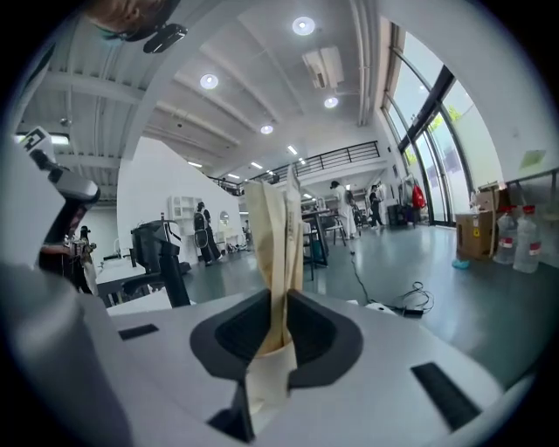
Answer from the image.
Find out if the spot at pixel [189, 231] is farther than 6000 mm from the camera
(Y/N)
N

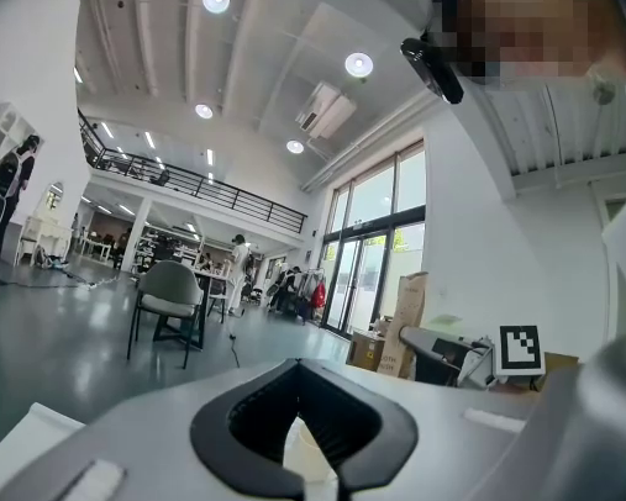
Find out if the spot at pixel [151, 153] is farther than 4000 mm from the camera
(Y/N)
Y

